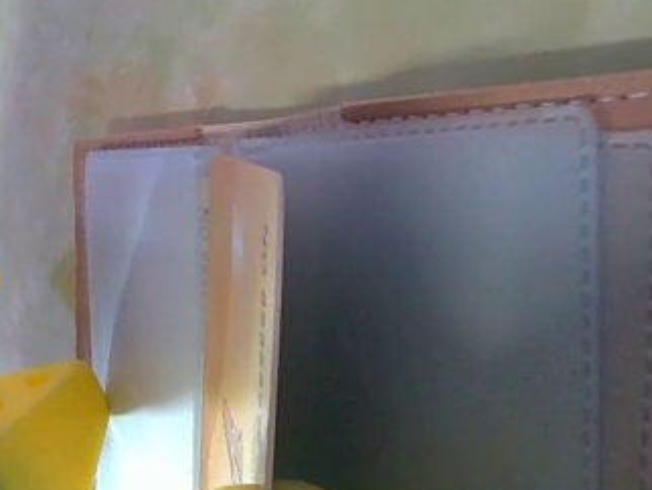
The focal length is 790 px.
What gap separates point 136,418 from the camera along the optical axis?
16.0 centimetres

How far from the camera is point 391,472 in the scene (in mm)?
101

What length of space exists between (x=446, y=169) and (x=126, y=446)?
0.104 metres

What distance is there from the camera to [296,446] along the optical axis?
11.6 centimetres

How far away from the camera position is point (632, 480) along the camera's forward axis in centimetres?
7.7

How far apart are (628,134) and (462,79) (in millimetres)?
24

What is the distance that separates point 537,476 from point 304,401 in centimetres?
3.9

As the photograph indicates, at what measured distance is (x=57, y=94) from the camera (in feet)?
0.734

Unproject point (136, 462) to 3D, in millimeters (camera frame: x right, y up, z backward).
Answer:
(-39, -45, -161)

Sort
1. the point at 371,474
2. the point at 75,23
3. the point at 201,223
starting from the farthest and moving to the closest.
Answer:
1. the point at 75,23
2. the point at 201,223
3. the point at 371,474

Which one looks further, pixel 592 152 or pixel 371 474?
pixel 371 474

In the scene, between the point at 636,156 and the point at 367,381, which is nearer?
the point at 636,156

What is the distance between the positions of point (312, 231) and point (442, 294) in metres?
0.026

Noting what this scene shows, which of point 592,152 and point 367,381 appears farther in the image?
point 367,381

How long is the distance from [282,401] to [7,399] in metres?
0.059

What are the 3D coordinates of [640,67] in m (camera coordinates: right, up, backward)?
(0.030, 0.017, -0.078)

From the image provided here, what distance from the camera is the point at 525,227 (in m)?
0.086

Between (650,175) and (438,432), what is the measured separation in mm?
38

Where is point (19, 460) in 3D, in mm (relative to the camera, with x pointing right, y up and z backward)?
(-54, -38, -135)

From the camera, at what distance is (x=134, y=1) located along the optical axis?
179 mm

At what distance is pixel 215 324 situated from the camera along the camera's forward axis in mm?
126

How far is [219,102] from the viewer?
14.5 centimetres

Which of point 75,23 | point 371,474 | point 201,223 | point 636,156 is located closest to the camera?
point 636,156
